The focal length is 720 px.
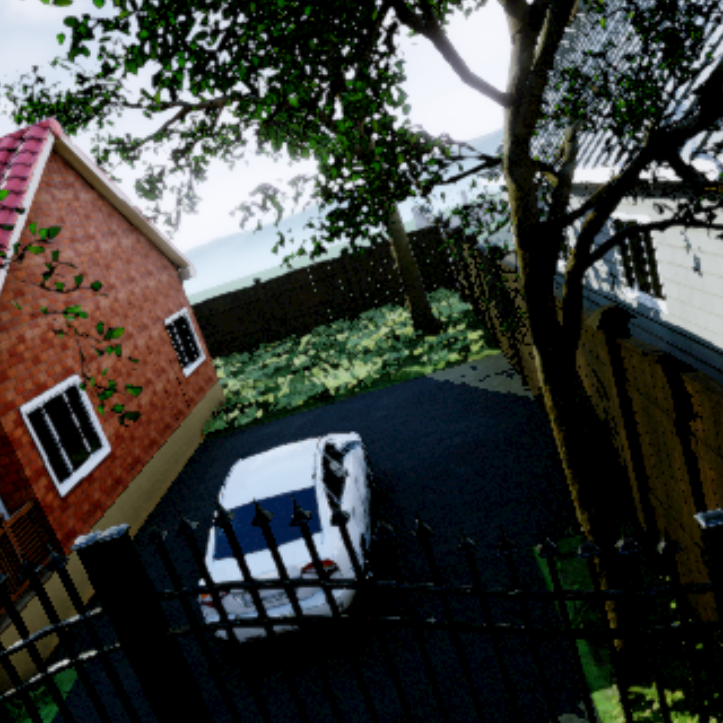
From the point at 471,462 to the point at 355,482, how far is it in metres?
2.34

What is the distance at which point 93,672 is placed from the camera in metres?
7.90

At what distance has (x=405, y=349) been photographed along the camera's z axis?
1916 centimetres

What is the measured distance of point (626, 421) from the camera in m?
6.31

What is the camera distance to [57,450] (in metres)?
10.4

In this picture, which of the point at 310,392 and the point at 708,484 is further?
the point at 310,392

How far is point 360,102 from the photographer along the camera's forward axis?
13.8ft

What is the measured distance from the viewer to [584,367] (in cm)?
779

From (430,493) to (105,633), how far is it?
465 cm

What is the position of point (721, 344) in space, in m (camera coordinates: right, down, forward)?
(4.31, -0.14, 8.95)

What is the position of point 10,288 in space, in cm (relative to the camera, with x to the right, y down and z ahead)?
(-518, -103, 1060)

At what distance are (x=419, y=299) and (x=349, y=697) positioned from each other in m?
14.5

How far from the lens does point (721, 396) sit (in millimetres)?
4216

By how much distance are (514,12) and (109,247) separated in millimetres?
11392

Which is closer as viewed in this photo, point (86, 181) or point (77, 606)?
point (77, 606)

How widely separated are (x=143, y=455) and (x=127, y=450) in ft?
2.02

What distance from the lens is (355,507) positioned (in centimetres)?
829

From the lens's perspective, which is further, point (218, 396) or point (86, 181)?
point (218, 396)

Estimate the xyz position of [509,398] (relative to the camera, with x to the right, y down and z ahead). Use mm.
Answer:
(2570, 723, 12752)

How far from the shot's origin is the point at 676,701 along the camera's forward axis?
5196 mm

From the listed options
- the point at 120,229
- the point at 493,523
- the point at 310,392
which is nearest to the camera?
the point at 493,523

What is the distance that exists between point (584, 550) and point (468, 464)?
276 inches

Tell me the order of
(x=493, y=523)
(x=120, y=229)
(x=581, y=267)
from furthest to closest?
(x=120, y=229)
(x=493, y=523)
(x=581, y=267)
